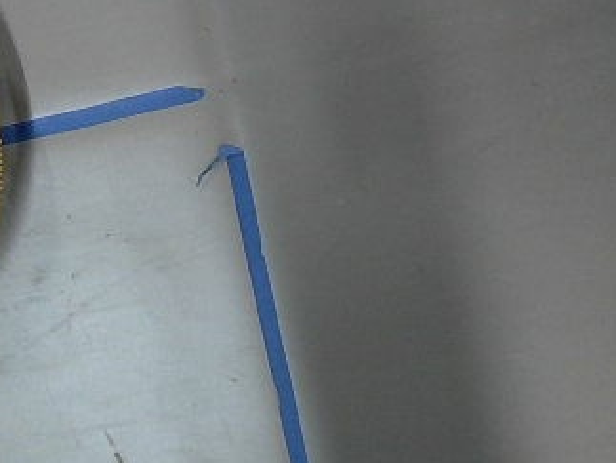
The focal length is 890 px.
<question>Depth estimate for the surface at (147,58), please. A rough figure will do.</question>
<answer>46 cm</answer>
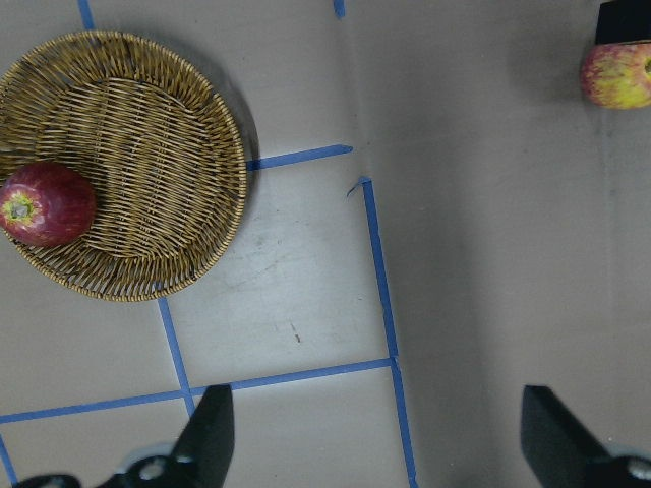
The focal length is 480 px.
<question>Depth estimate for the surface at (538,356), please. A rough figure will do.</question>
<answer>53 cm</answer>
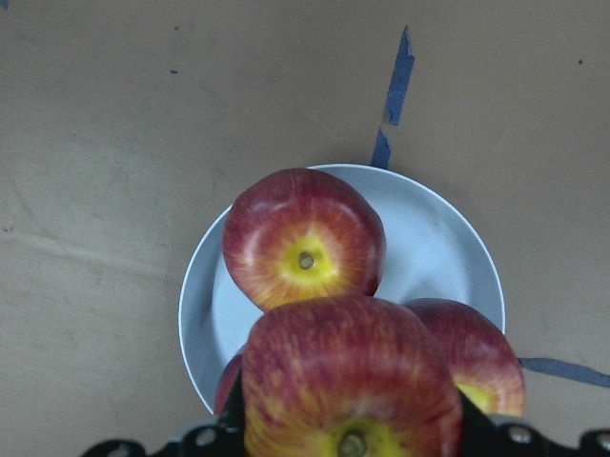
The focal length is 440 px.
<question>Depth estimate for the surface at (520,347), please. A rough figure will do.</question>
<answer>27 cm</answer>
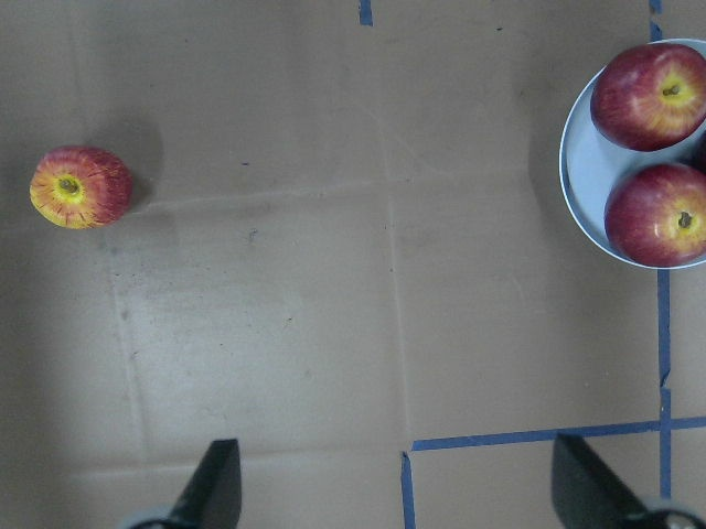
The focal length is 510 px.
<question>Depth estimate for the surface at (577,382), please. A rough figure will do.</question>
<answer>46 cm</answer>
